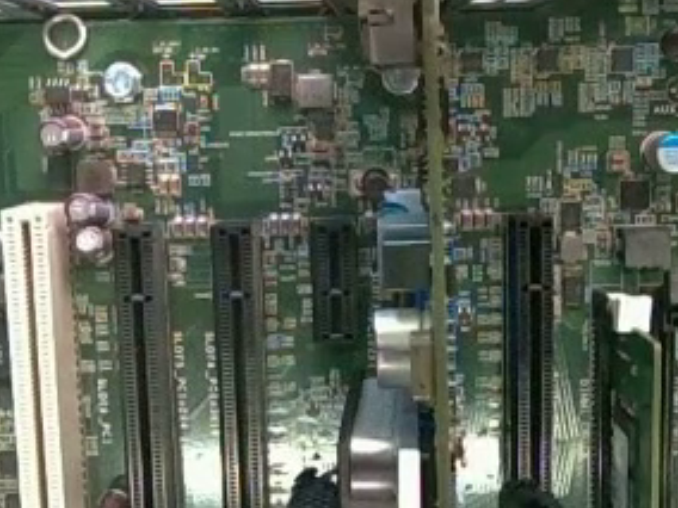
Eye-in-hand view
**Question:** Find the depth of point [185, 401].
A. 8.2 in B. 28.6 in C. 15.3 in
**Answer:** A

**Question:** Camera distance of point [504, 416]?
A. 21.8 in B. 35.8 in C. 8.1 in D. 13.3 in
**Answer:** C

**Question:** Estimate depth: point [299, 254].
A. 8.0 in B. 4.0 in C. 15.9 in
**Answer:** A

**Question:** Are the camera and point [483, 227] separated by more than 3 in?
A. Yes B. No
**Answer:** A

